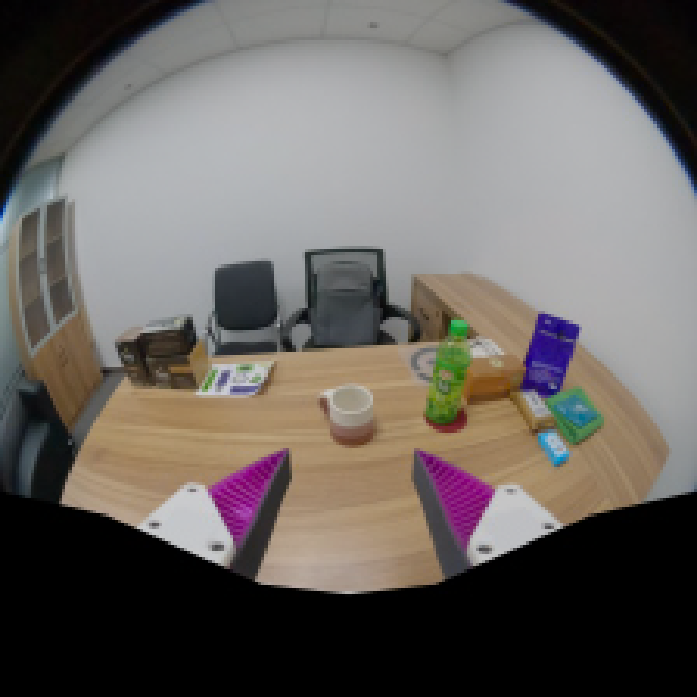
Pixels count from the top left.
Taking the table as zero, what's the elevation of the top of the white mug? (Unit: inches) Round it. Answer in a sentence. Measured up from the table, the highest point of the white mug is at 3 in.
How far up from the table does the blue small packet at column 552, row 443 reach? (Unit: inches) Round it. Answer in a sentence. The blue small packet at column 552, row 443 stands 1 in high.
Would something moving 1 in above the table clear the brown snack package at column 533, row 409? Nope
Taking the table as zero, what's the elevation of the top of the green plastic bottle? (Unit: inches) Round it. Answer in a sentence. The top of the green plastic bottle is 7 in above the table.
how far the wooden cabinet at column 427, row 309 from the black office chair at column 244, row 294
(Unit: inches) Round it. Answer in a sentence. The black office chair at column 244, row 294 lies at a distance from the wooden cabinet at column 427, row 309 of about 39 in.
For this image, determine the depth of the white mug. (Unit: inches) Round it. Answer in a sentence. The white mug has a depth from the camera of 19 in.
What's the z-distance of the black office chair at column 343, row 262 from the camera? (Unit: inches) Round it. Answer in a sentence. From the lens, the black office chair at column 343, row 262 is about 50 in away.
